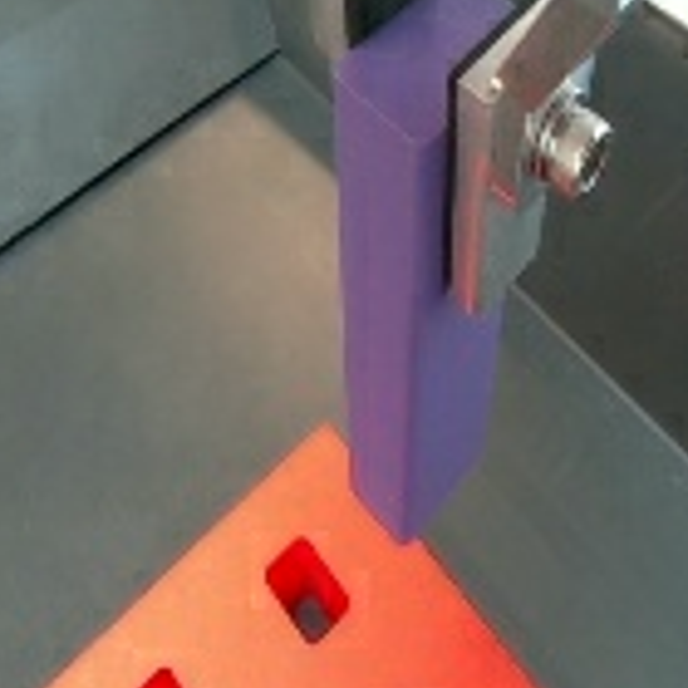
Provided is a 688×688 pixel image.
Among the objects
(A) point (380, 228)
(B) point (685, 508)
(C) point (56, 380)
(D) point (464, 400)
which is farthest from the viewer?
(C) point (56, 380)

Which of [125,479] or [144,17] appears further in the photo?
[144,17]

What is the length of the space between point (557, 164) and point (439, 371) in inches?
2.27

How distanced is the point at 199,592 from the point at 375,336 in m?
0.207

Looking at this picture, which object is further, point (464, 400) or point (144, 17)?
point (144, 17)

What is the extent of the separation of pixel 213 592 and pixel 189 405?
0.403 feet

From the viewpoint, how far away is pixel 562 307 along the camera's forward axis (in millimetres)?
458

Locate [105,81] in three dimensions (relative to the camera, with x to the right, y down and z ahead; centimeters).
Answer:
(-15.9, -13.2, 52.9)

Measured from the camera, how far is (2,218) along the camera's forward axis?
19.66 inches

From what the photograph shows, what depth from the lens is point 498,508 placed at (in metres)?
0.408

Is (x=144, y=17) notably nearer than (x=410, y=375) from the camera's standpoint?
No

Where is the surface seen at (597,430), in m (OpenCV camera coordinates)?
(0.145, 0.037, 0.429)

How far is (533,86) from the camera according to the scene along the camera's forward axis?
11.2 centimetres

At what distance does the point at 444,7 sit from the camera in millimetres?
139

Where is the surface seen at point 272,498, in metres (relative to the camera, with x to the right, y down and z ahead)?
(-0.033, 0.054, 0.360)

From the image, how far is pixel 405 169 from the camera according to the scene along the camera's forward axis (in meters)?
0.127

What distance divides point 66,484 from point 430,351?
12.45 inches

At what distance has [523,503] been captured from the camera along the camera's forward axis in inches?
16.10

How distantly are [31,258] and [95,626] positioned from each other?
0.654 ft

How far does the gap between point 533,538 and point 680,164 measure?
0.162 metres

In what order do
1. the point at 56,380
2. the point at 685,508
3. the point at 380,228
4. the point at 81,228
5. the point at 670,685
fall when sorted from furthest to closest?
1. the point at 81,228
2. the point at 56,380
3. the point at 685,508
4. the point at 670,685
5. the point at 380,228

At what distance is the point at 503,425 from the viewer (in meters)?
0.432

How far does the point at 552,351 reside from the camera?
1.496 feet
